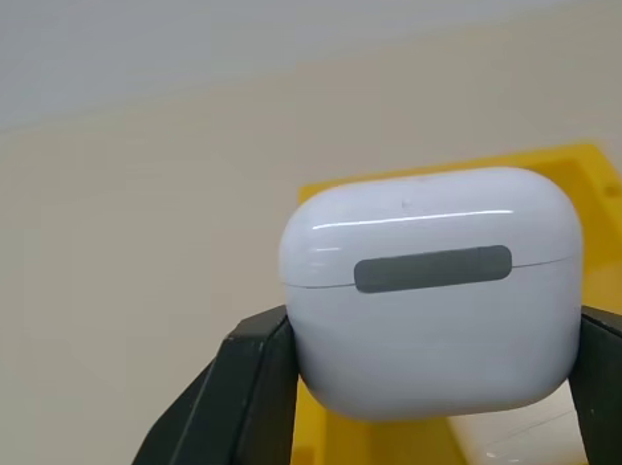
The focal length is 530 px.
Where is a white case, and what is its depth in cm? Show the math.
Pixel: (435, 285)
Opposite edges: (288, 311), (579, 279)
Span in the image = sqrt((579 - 288)**2 + (311 - 279)**2) = 293 px
Actual span ~ 4.7 cm
Depth = focal length * actual span / span in the image = 530 * 4.7 / 293 = 8.5 cm
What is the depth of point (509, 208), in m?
0.082
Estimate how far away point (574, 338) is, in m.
0.087
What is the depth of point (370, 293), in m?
0.083
